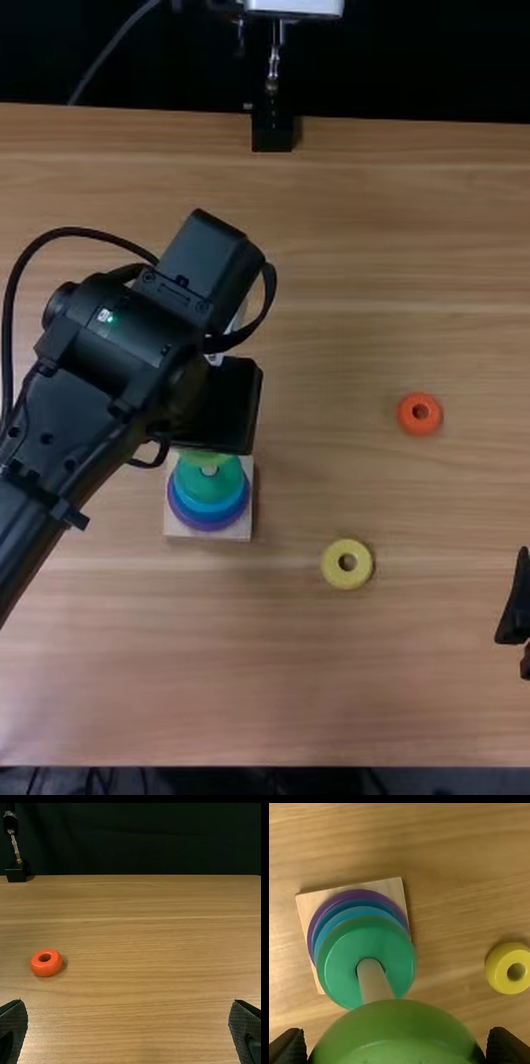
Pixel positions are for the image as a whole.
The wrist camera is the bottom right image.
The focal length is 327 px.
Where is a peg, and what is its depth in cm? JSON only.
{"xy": [373, 983], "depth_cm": 15.5}
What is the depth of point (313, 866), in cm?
26.0
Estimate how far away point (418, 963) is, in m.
0.299
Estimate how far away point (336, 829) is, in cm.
25.6
